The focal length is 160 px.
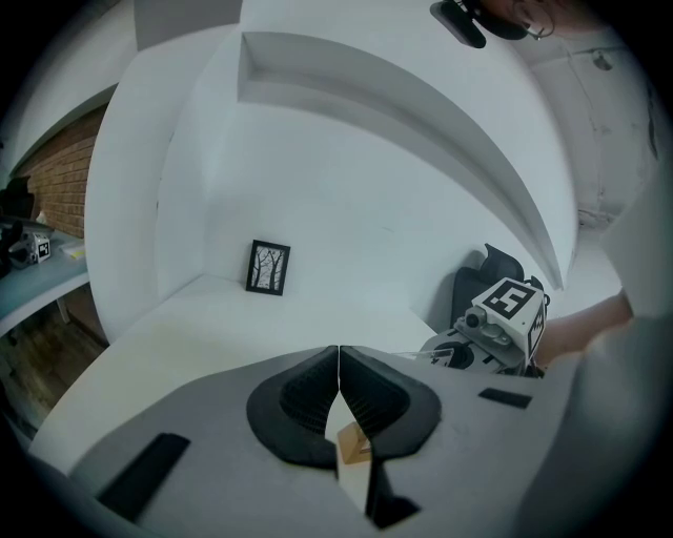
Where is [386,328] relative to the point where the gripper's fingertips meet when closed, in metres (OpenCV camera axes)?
(0.140, 0.130, 0.344)

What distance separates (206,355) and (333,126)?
2.073ft

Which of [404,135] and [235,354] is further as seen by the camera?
[404,135]

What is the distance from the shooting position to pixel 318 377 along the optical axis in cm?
8.1

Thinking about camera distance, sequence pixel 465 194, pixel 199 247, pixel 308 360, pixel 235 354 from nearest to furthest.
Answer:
pixel 308 360
pixel 235 354
pixel 199 247
pixel 465 194

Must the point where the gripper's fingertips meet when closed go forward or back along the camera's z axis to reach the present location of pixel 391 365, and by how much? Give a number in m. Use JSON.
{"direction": "back", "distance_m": 0.034}

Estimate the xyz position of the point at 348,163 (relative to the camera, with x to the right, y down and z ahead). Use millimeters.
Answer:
(33, -316, 425)

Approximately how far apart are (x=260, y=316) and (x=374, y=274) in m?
0.39

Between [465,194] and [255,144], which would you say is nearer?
[255,144]

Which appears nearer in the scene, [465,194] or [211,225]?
[211,225]

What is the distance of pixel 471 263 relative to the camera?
25.50 inches

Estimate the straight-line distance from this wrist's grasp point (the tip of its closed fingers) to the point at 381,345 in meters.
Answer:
0.32

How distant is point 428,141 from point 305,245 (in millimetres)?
586

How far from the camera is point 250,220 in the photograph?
41.7cm

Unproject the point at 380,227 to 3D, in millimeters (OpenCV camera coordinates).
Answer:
(140, -135, 504)

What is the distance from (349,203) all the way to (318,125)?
0.26 m

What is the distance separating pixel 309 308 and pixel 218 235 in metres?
0.35

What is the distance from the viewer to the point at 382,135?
412 mm

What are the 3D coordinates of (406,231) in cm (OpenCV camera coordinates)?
(24.3, -12.9, 52.8)

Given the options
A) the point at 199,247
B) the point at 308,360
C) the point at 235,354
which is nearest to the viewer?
the point at 308,360

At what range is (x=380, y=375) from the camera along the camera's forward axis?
67 millimetres

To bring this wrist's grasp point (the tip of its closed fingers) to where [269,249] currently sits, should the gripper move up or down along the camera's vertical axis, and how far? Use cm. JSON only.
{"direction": "up", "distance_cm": 10.8}

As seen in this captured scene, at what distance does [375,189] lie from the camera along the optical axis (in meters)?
0.47

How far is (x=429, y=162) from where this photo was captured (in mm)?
467

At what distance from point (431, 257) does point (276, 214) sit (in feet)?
1.93

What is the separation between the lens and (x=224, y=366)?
196 millimetres

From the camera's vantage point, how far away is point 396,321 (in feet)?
1.70
